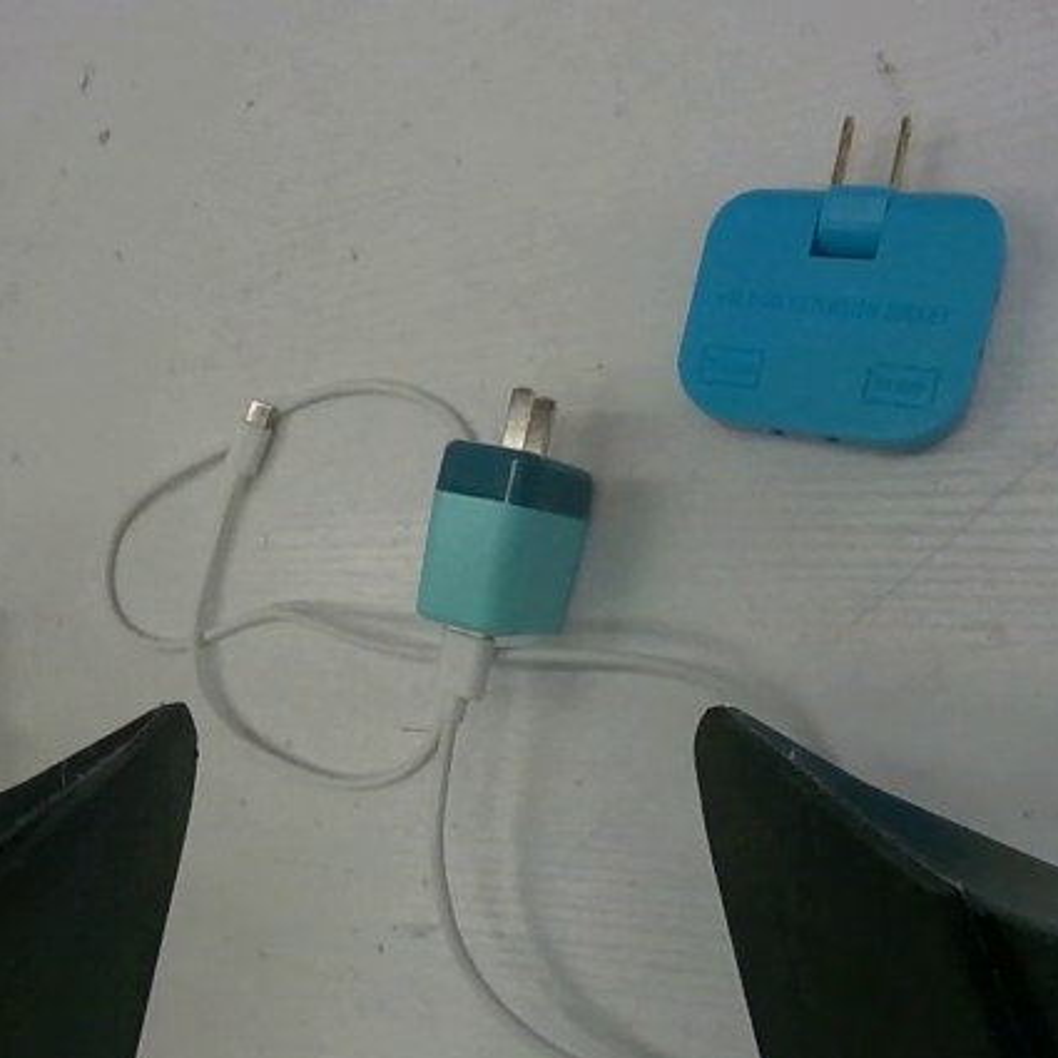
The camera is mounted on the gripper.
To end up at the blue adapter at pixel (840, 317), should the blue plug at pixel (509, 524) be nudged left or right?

right

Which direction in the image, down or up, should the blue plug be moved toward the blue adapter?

up

